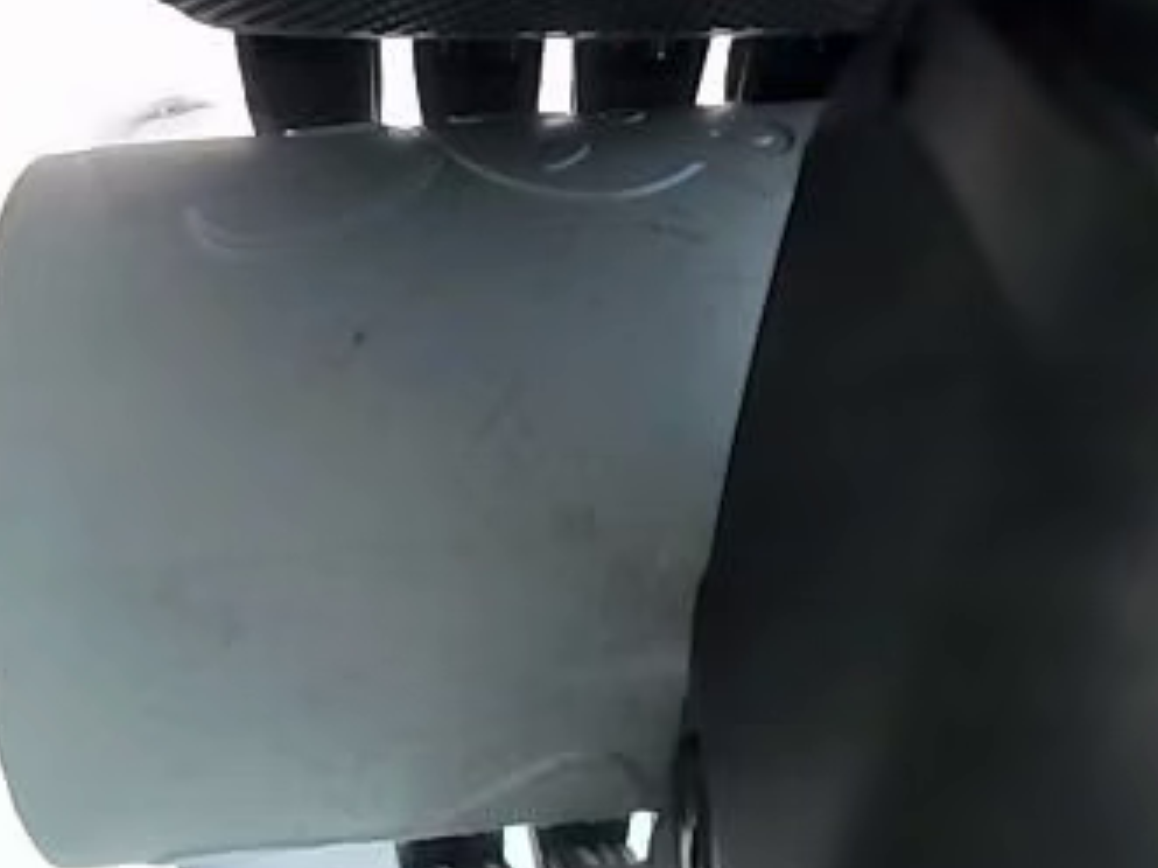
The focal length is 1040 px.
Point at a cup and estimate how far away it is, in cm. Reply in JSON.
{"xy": [351, 526], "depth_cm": 7.8}
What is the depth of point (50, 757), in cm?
8.4
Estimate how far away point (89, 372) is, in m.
0.08
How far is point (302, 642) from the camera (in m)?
0.08
